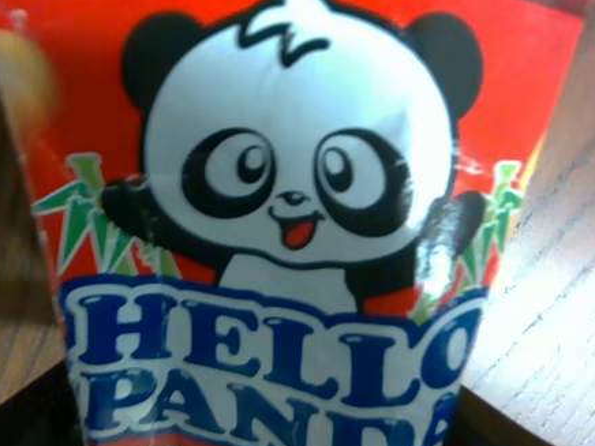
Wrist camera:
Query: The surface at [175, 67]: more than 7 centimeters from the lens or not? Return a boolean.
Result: False
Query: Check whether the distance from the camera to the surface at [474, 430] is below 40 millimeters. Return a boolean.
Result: False
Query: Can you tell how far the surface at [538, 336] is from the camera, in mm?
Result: The camera is 136 millimeters from the surface at [538, 336].
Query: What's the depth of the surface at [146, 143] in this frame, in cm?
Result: Approximately 4.3 centimeters.
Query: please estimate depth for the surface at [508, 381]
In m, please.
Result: Approximately 0.141 meters.
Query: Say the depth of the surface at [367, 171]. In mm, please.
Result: Approximately 46 millimeters.
